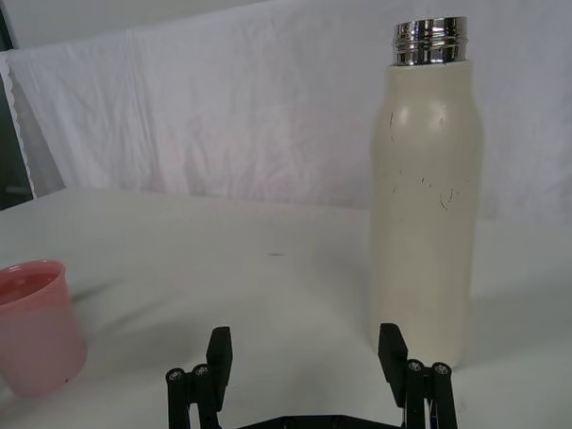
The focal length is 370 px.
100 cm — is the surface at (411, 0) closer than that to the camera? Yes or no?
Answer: yes
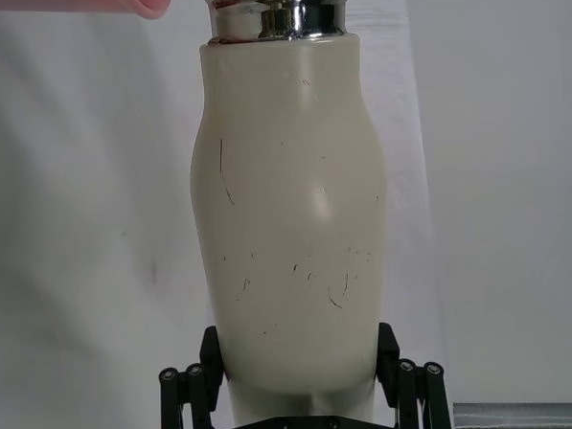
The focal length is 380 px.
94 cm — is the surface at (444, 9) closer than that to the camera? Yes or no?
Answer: yes
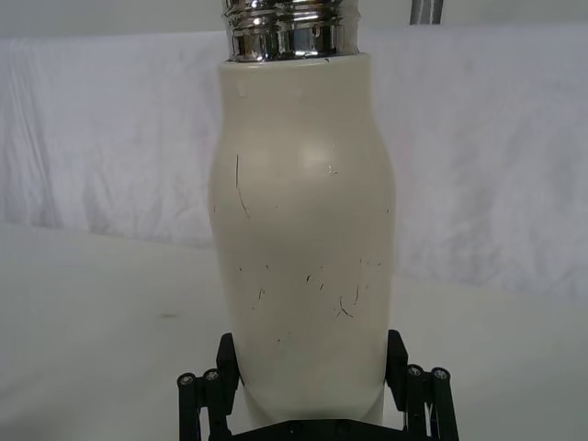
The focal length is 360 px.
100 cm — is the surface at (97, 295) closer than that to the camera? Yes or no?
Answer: yes
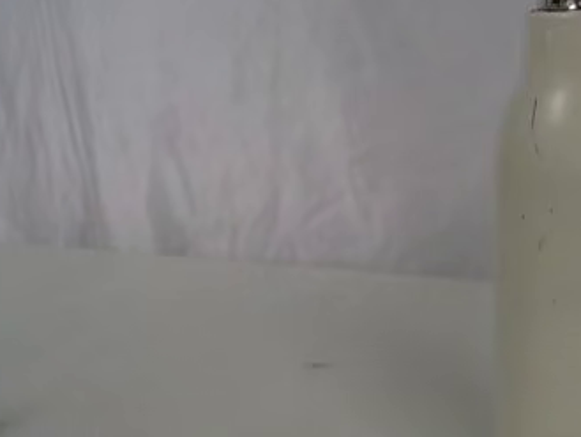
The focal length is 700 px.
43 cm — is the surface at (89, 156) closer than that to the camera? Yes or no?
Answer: no
